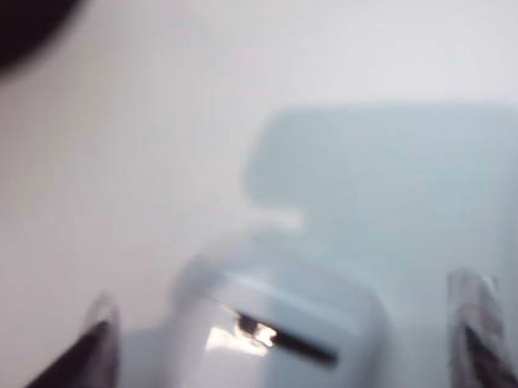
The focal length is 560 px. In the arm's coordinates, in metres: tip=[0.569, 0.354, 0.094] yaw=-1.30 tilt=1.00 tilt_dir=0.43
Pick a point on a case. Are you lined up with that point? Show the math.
Case: pixel (281, 323)
Spot straight below the gripper: (328, 340)
Offset right in the picture ≈ -0.011 m
Offset up in the picture ≈ 0.004 m
Picture right, in the arm's axes = (cos(yaw), sin(yaw)) = (cos(-1.30), sin(-1.30)) = (0.267, -0.964)
Picture up, in the arm's axes = (-sin(yaw), cos(yaw)) = (0.964, 0.267)
Move = offset right * picture right + offset up * picture up = -0.011 * (0.267, -0.964) + 0.004 * (0.964, 0.267) = (0.001, 0.012) m
Goal = tip + move = (0.569, 0.354) + (0.001, 0.012) = (0.570, 0.366) m
Length of the move = sqrt(0.001^2 + 0.012^2) = 0.012 m
Lined up (within 0.02 m)? 0.012 < 0.02, so yes
